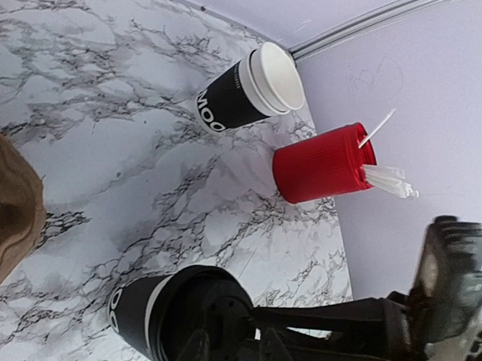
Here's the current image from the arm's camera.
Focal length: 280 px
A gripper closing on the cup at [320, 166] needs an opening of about 9.6 cm.
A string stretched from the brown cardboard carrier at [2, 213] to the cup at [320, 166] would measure 40.6 cm.
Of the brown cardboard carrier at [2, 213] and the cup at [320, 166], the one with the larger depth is the cup.
